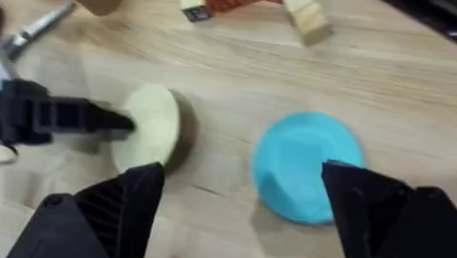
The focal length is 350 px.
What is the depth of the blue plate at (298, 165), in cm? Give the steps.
Real span ≈ 11.6 cm
Edges: (276, 213), (332, 117)
Span in pixels = √((332 - 276)² + (213 - 117)²) = 111 px
Depth = focal length × real span / span in pixels = 350 × 11.6 / 111 = 36.6 cm
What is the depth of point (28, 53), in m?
0.518
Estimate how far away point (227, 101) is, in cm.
40.9
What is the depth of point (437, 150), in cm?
33.5
